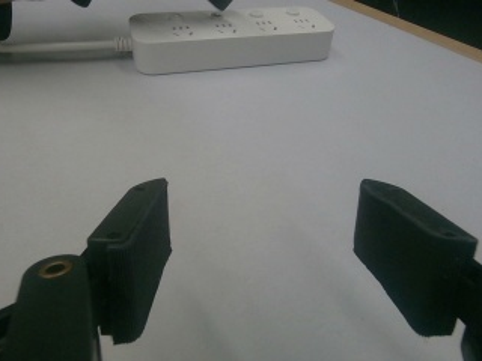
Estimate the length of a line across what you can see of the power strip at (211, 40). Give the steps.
Physical size: about 19.6 cm
Edges: (132, 44), (332, 34)
Size in pixels = sqrt((332 - 132)^2 + (44 - 34)^2) = 200 px
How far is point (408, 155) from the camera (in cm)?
24.8
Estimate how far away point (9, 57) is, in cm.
30.6
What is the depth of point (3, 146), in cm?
22.4
